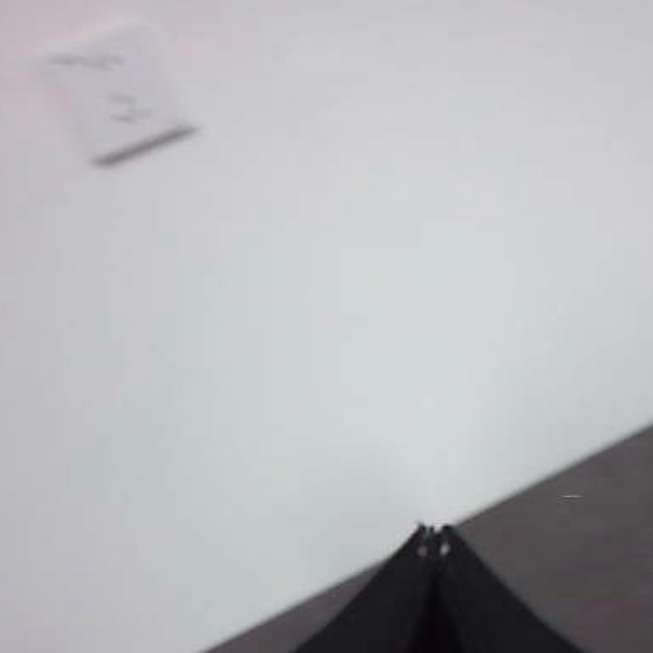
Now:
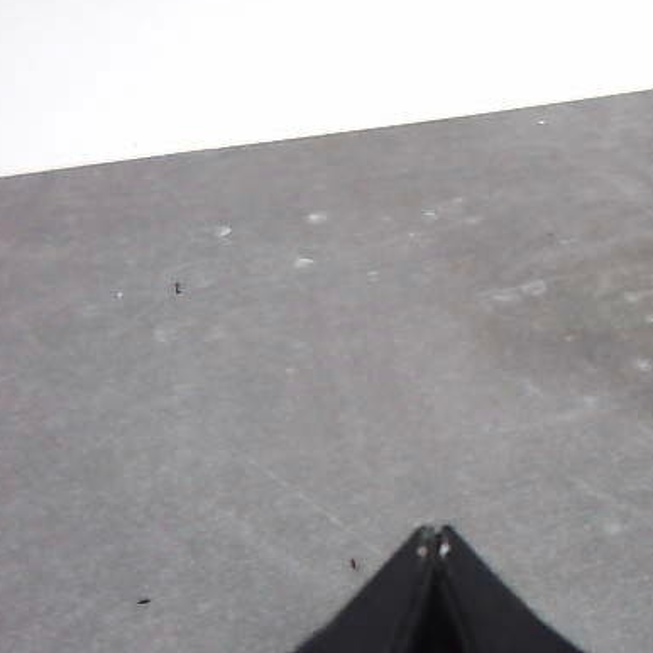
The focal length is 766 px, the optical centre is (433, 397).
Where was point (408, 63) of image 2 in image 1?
[442, 474]
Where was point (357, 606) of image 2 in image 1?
on the gripper
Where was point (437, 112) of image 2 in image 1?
[474, 498]
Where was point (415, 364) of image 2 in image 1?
out of view
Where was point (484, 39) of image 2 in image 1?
[496, 437]
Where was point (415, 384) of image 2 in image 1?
out of view
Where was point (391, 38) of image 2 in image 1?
[424, 463]
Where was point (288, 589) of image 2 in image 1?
out of view
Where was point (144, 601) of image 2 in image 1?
out of view
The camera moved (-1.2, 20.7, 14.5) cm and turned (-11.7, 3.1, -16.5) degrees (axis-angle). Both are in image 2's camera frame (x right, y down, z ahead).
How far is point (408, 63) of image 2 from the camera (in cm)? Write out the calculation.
Match in image 1: (442, 474)
Lens distortion: small
Corrected for the turn = (442, 474) rotated by (11.7, -3.1, 16.5) degrees = (401, 313)
Parallax in y = 313 - 63 = 250 px
Pixels from centre = 313 - 397 = -84 px
Depth = (focal length * move down - pixels from centre * move ahead) / parallax = (766 * 20.7 - (-84) * 14.5) / 250 = (15856.2 - (-1218)) / 250 = 17074.2 / 250 = 68.3 cm
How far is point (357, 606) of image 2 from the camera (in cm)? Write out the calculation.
Match in image 1: it moves with the camera, so can't triangulate
Estimated depth ~ 9.9 cm
